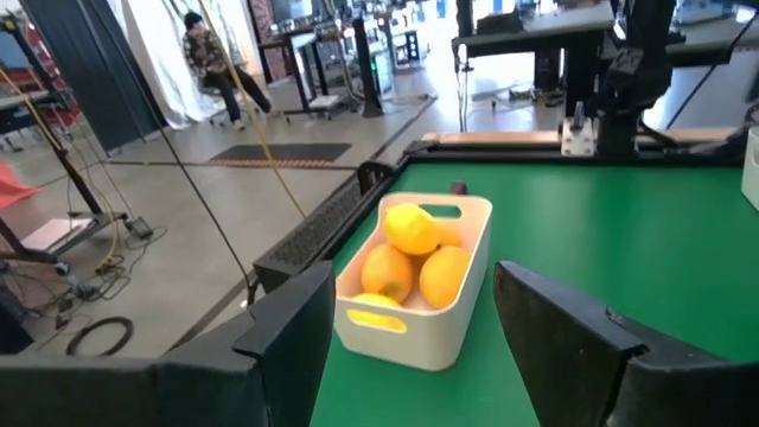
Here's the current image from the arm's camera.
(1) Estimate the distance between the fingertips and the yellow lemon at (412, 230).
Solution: ~29.8 cm
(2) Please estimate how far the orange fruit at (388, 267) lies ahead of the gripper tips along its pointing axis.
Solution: ~26.8 cm
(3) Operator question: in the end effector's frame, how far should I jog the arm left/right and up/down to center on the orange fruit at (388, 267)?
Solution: 0.5 cm left, 13.4 cm down
